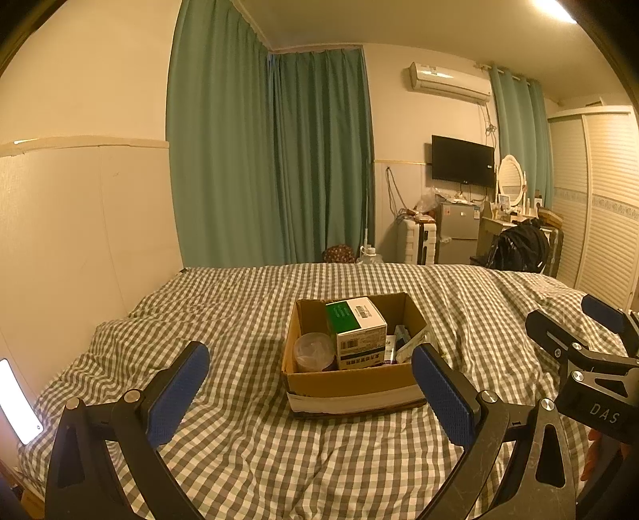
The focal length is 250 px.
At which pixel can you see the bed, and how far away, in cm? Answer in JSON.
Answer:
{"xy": [240, 440], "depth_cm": 25.7}

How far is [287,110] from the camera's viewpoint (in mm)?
2078

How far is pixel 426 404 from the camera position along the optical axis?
326mm

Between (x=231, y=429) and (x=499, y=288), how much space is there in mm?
756

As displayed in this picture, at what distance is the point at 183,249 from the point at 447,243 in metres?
1.948

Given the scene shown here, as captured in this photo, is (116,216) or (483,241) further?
(483,241)

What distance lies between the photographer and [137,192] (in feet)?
1.940

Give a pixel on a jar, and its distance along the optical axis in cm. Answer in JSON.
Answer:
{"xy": [314, 352], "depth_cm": 36.4}

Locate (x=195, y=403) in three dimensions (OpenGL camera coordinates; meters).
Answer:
(-0.181, -0.201, -0.315)

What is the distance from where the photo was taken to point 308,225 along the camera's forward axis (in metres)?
2.467

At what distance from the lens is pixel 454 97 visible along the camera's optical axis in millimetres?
1699

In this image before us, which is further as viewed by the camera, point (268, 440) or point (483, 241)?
point (483, 241)

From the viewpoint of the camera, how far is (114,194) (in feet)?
1.623

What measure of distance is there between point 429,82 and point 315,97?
116.1 cm

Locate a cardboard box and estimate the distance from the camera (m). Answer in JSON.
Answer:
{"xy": [352, 384], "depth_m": 0.287}

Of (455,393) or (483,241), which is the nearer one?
(455,393)

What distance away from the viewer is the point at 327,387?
0.947ft

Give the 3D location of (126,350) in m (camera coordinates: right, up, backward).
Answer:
(-0.381, -0.156, -0.383)

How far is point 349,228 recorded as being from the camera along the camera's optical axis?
8.129ft

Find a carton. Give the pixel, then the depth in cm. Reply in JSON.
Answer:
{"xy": [356, 332], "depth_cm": 33.8}

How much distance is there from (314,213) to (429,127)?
1500mm
